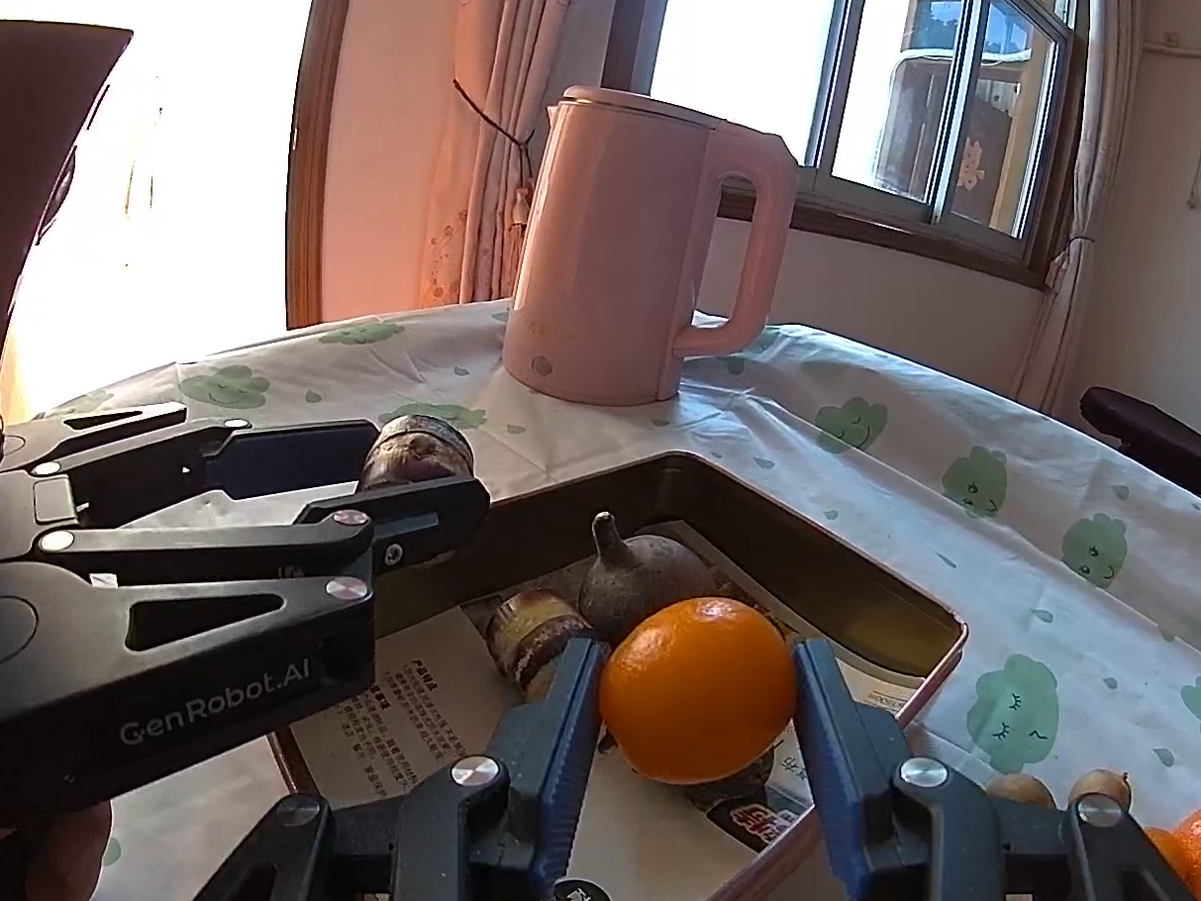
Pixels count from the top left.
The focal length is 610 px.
The estimated distance from the orange near (698, 689) to the kettle near (599, 327) is 13 inches.
